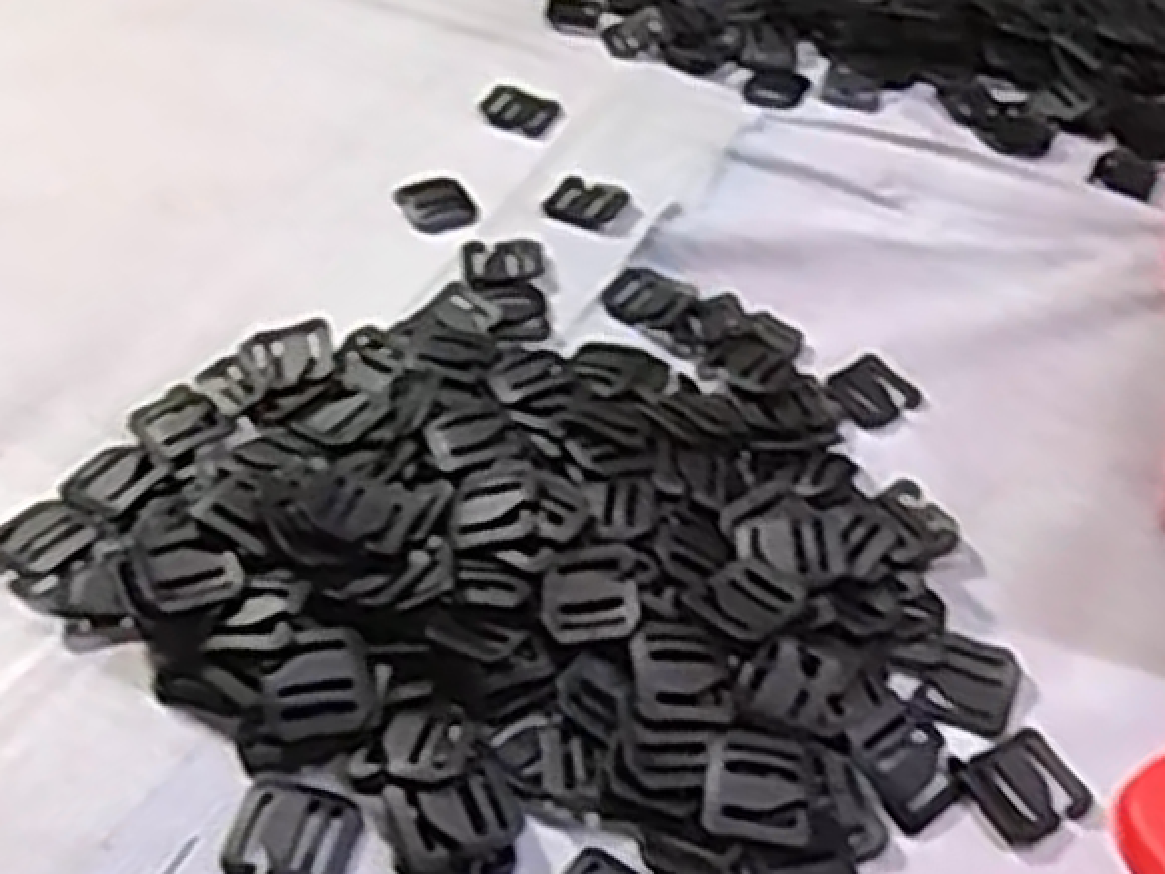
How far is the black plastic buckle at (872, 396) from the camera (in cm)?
58.9
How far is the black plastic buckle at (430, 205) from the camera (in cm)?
65.5
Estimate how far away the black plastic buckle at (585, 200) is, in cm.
67.0
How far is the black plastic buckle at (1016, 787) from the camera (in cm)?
45.0
